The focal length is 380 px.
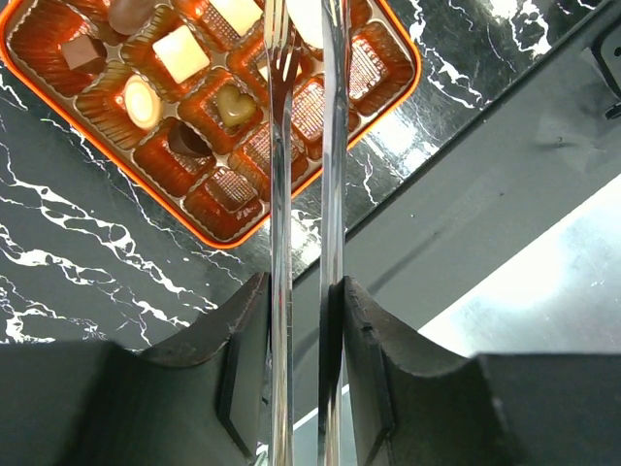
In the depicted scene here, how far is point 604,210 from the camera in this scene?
327 millimetres

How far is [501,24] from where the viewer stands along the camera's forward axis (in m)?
0.268

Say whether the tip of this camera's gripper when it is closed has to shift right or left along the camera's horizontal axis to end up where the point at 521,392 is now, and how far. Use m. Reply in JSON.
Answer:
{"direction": "right", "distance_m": 0.020}

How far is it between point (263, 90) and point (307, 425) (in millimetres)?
344

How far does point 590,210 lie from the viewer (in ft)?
1.070

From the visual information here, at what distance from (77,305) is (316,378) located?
0.237 m

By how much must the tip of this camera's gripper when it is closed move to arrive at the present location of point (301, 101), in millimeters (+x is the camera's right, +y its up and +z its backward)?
(-6, 114, -117)

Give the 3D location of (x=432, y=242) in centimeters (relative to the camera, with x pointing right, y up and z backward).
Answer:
(10.5, -0.5, -33.2)

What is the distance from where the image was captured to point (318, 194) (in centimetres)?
31.1

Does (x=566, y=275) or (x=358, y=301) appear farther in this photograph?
(x=566, y=275)

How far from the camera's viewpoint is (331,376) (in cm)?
12.8

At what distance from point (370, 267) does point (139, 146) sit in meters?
0.208

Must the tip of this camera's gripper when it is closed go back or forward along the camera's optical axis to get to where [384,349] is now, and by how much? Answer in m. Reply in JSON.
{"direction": "back", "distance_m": 0.071}

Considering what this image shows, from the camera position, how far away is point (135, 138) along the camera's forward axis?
0.256 metres

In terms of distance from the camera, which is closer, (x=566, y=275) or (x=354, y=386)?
(x=354, y=386)

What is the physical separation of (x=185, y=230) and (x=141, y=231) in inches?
1.46

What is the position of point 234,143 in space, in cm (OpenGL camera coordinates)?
(-5.8, 7.0, -28.3)

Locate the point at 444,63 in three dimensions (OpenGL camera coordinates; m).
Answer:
(0.098, 0.127, -0.276)

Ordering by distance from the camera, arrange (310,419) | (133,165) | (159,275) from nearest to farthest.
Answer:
(133,165) < (159,275) < (310,419)

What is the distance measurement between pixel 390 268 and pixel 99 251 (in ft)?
0.830

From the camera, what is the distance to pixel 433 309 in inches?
14.13

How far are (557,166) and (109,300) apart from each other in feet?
1.325

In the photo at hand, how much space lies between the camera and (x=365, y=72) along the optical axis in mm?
267

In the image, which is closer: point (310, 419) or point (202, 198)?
point (202, 198)

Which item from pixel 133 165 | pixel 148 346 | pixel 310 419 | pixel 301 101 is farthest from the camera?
pixel 310 419

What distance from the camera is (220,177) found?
0.292m

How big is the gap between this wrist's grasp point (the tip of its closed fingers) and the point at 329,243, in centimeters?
2.6
